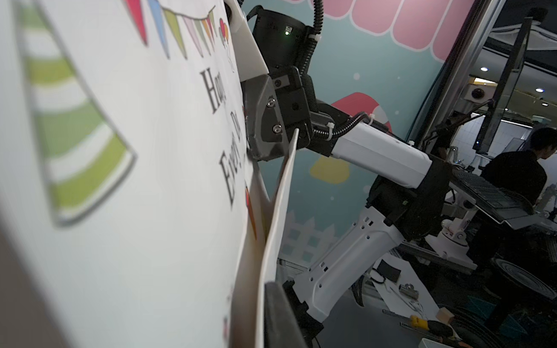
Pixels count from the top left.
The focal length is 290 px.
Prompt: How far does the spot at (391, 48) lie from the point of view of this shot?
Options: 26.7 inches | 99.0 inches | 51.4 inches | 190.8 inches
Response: 26.7 inches

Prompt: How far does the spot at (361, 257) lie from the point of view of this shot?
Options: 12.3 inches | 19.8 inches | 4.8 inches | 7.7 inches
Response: 19.8 inches

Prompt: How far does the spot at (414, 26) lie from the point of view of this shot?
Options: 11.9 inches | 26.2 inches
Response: 26.2 inches

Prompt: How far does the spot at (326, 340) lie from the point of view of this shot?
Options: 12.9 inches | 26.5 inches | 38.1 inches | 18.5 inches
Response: 26.5 inches

